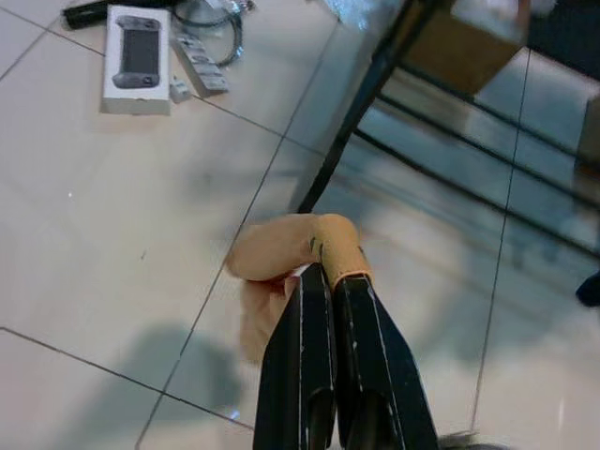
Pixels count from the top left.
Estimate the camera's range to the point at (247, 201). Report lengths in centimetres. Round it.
74 centimetres
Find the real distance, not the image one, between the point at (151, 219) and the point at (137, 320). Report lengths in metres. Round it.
0.18 metres
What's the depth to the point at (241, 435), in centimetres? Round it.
59 centimetres
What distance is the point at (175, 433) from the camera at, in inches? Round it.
23 inches
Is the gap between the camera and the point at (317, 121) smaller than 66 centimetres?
no
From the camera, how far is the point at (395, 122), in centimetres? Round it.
90 centimetres
